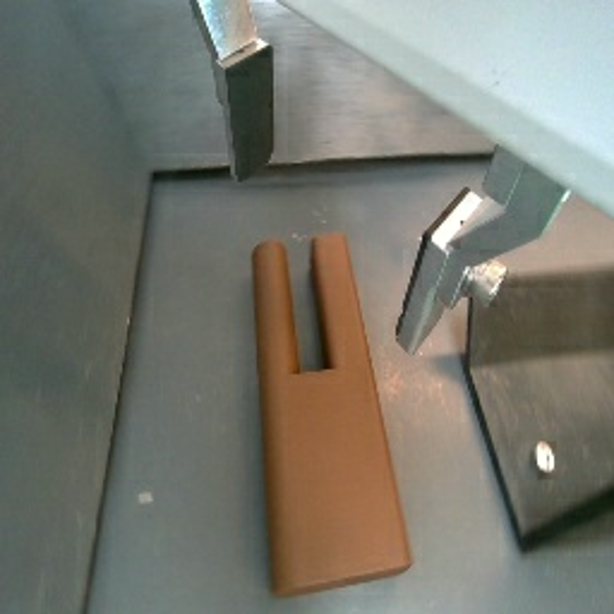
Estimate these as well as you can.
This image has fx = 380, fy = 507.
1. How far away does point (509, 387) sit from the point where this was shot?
Point (509, 387) sits about 219 millimeters away.
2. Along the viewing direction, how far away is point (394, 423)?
Its depth is about 215 millimeters.
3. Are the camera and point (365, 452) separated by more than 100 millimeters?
yes
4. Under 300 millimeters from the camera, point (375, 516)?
yes
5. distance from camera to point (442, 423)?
Maybe 216 millimeters.
